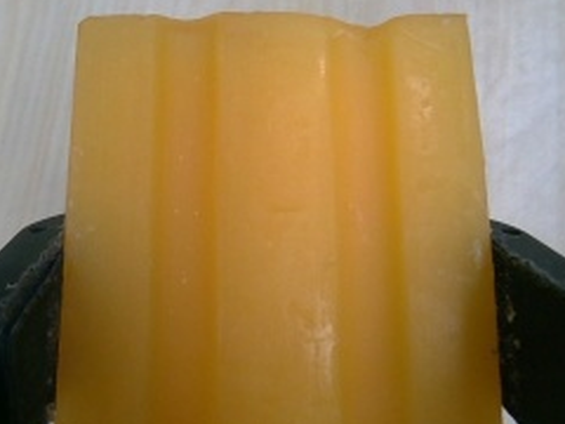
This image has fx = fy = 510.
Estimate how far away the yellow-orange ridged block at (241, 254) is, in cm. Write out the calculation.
Physical size ≈ 6.7 cm
Endpoints: (67, 254), (488, 254)
Size in the image = 488 − 67 = 421 px
Depth = focal length × physical size / size in the image = 510 × 6.7 / 421 = 8.1 cm
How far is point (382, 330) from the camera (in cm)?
7.8
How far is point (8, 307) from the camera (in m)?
0.067
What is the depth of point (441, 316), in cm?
7.9
